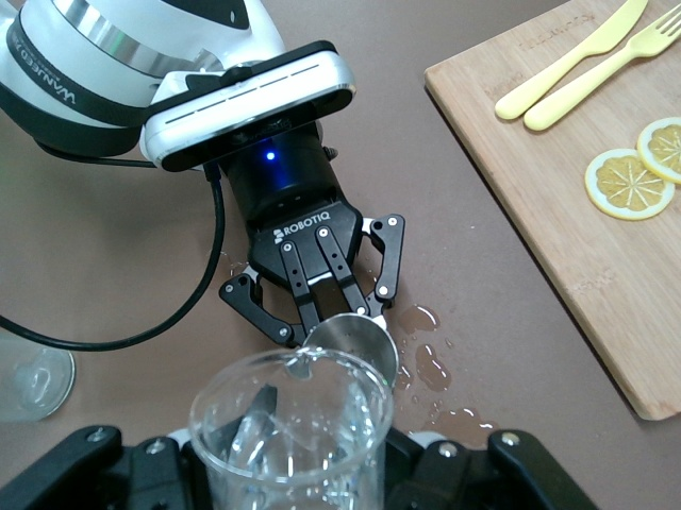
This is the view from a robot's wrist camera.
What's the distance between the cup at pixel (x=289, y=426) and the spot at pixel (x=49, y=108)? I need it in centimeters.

roughly 25.8 centimetres

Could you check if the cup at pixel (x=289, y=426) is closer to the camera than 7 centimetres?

no

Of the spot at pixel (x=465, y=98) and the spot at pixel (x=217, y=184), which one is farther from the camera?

The more distant is the spot at pixel (x=465, y=98).

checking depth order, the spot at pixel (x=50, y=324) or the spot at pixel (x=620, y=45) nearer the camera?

I'd say the spot at pixel (x=620, y=45).

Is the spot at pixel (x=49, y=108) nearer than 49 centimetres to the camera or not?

yes

